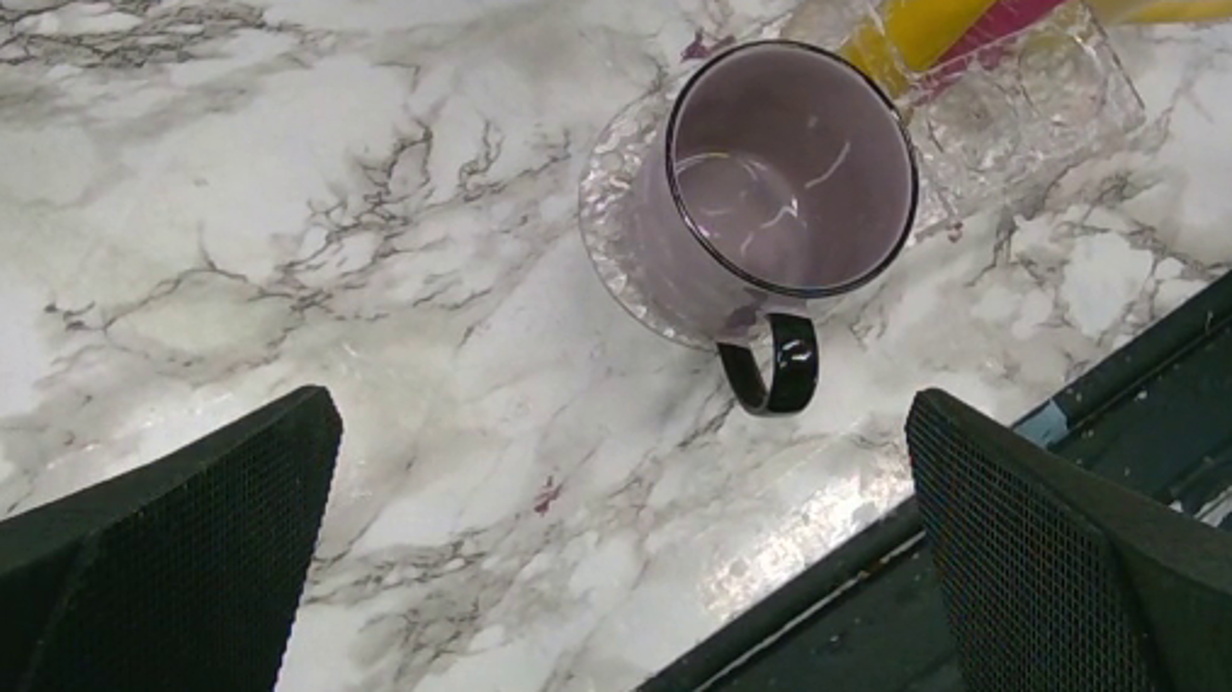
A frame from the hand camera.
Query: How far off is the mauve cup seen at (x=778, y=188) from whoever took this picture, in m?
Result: 0.389 m
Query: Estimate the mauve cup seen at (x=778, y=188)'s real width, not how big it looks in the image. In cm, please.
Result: 8.2 cm
